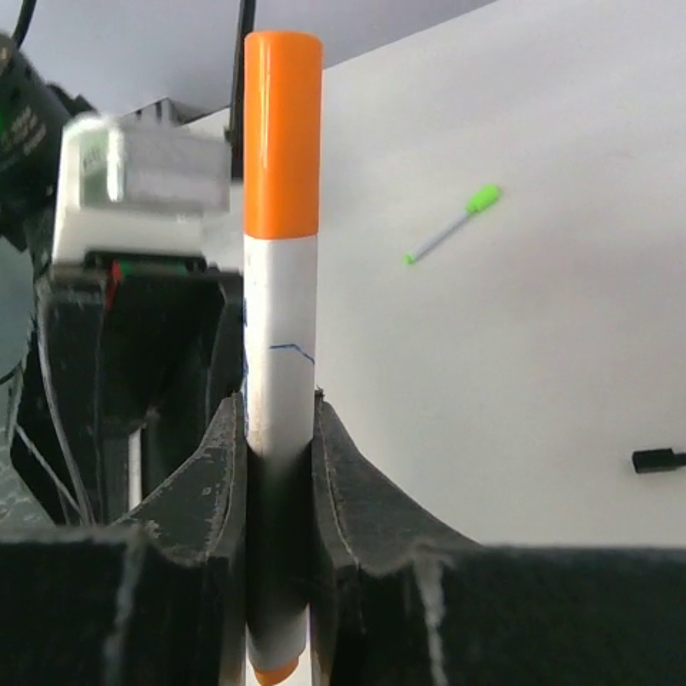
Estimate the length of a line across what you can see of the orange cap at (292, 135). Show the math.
Physical span ≈ 1.2 cm
Opposite edges: (245, 135), (319, 135)
Apparent span = 319 − 245 = 74 px
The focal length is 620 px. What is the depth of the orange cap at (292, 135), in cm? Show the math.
Depth = focal length × physical span ÷ apparent span = 620 × 1.2 ÷ 74 = 10.1 cm
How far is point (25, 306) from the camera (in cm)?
69.3
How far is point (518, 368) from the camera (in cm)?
46.6
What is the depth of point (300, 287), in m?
0.103
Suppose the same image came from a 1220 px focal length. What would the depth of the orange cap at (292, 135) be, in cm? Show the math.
Depth = focal length × physical span ÷ apparent span = 1220 × 1.2 ÷ 74 = 19.8 cm
